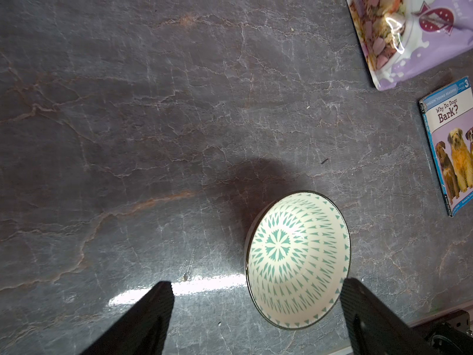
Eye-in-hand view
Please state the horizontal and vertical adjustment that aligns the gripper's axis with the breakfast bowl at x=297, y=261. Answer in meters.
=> Right 0.048 metres; down 0.100 metres.
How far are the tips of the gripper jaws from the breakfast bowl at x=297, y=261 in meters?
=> 0.152 metres.
